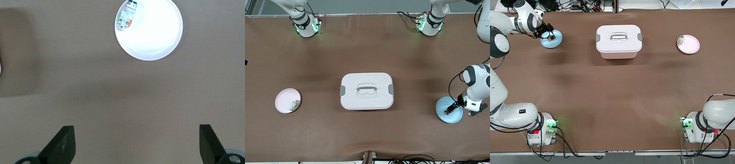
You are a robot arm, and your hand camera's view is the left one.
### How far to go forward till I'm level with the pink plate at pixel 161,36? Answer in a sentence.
The along-axis distance from the fingertips to the pink plate at pixel 161,36 works out to 17.0 in.

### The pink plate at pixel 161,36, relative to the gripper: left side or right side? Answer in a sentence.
Relative to my fingers, the pink plate at pixel 161,36 is on my right.

